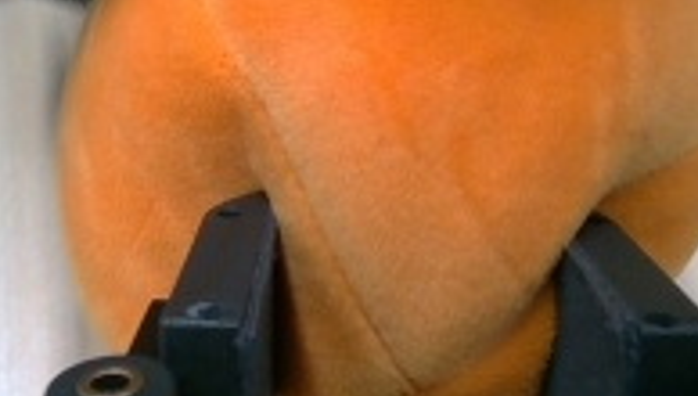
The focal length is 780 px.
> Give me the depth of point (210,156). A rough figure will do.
Around 90 mm
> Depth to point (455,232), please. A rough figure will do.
Around 81 mm
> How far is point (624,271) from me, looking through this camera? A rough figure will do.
Around 81 mm
